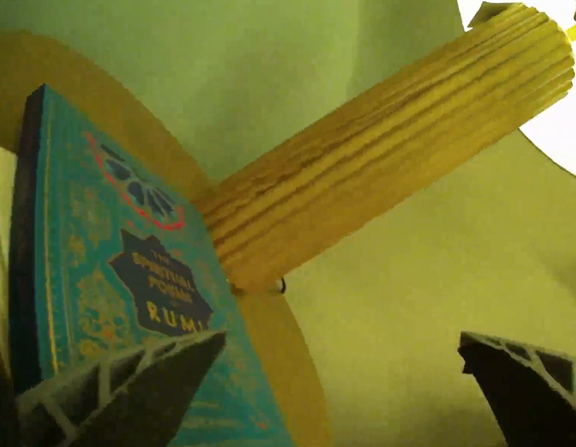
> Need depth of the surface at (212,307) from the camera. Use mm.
Roughly 245 mm.
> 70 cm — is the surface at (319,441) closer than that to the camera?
Yes.
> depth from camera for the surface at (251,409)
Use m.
Approximately 0.21 m.
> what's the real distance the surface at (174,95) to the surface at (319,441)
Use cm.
It's about 56 cm.
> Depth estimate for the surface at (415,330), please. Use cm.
That's 104 cm.
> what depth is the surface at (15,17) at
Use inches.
That's 17 in.
